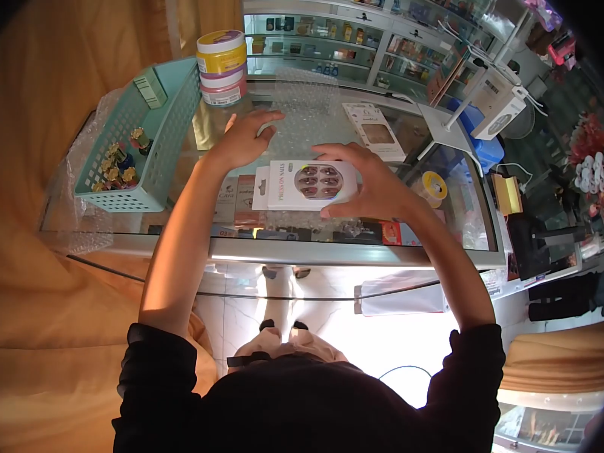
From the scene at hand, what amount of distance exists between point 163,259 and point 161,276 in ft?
0.060

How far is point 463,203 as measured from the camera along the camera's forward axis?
0.483 m

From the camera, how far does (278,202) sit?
0.958ft

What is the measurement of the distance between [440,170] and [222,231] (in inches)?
23.27

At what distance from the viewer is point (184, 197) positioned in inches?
9.68

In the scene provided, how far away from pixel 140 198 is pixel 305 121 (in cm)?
28.1

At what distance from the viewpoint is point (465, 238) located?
0.465m

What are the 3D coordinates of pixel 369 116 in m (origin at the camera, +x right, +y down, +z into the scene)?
(0.124, -0.199, 0.374)

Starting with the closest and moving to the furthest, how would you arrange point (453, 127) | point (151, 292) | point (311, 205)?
point (151, 292), point (311, 205), point (453, 127)

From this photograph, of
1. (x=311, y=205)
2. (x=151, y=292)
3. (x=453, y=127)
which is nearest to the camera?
(x=151, y=292)

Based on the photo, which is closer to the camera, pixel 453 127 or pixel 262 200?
pixel 262 200

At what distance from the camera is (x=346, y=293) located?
130.1cm

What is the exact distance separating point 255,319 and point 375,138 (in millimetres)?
1122

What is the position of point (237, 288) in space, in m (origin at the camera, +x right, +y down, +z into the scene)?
(-0.361, 0.345, 1.226)

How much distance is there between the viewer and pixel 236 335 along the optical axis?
3.724ft

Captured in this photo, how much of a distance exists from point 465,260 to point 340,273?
110.6 centimetres

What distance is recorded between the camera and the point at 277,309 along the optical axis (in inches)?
48.61

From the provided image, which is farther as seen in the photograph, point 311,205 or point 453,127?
point 453,127

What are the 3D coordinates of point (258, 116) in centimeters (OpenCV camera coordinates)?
(-5.9, -15.9, 30.4)

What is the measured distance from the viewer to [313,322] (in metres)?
1.231

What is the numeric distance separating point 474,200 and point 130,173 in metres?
0.709

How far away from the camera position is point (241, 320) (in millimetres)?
1173

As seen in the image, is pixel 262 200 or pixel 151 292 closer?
pixel 151 292
